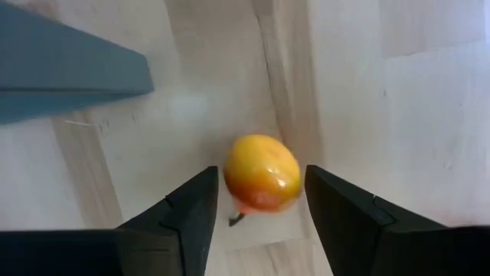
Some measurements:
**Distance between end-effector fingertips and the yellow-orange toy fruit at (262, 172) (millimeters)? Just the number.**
18

